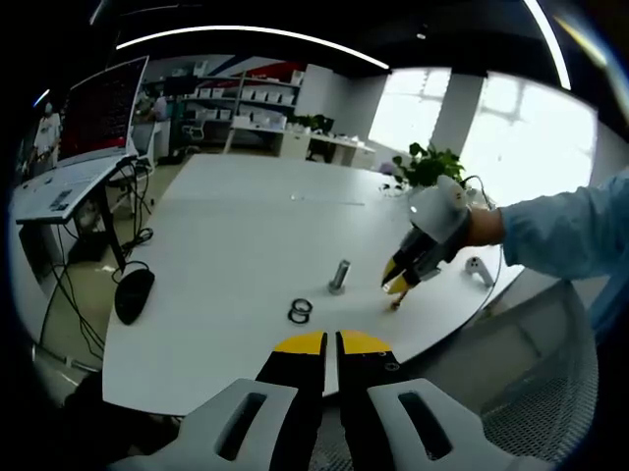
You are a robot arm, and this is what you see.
<question>Quick one: depth of the surface at (286, 136) in cm? Number only.</question>
<answer>282.7</answer>
<question>Need depth of the surface at (371, 196) from the camera. Report lengths in cm. Number only.</question>
<answer>94.9</answer>
<question>What's the distance from my viewpoint to the surface at (209, 112) in cm? Number only.</question>
<answer>380.0</answer>
<question>What's the z-distance of the surface at (469, 115) from the camera in cm? Number only.</question>
<answer>203.0</answer>
